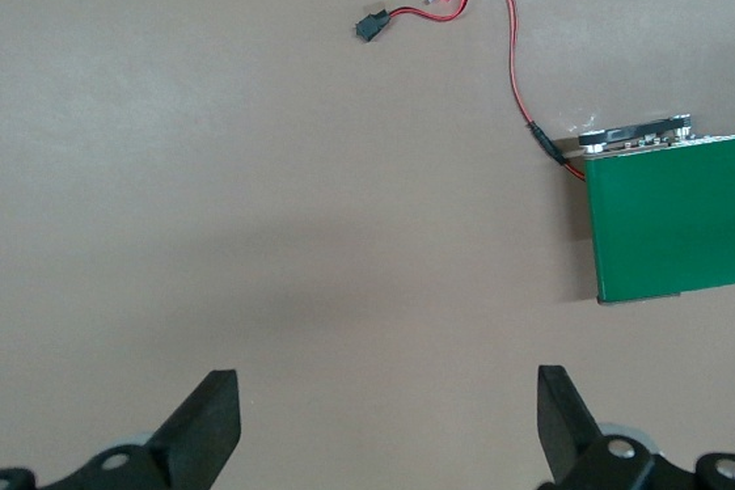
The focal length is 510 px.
Would the hand remain short of the black connector seen at (368, 28) following a 9 inches forward move along its axis? Return a boolean. -> True
For a straight-on approach to the black connector seen at (368, 28), what lateral and vertical repositioning does the gripper need first? Answer in inches. Digits only. Positive means right and up. -> (-1.9, +7.8)
